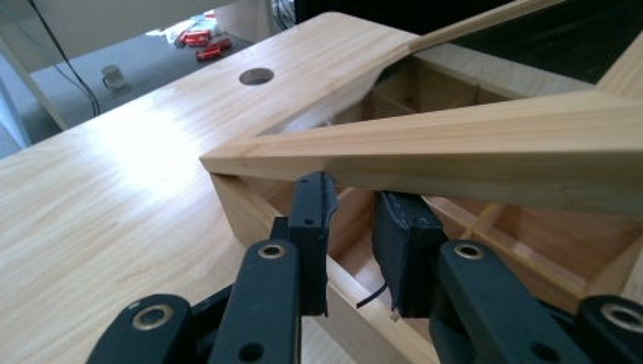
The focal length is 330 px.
Camera-to-pixel (x=96, y=249) range?
[A] 1217 millimeters
[B] 273 millimeters
[C] 449 millimeters
[D] 739 millimeters
B
Pick the farther one: pixel (x=56, y=25) or pixel (x=222, y=72).
[A] pixel (x=56, y=25)
[B] pixel (x=222, y=72)
A
how far away is pixel (x=102, y=328) from the camera in this shot
[A] 161 millimeters
[B] 227 millimeters
B
Pixel (x=173, y=53) closer than pixel (x=429, y=176)?
[A] Yes
[B] No
B
Tell me how far into the scene pixel (x=119, y=298) sits, measured from the camera.
[A] 955 millimeters
[B] 242 millimeters
[C] 481 millimeters
B
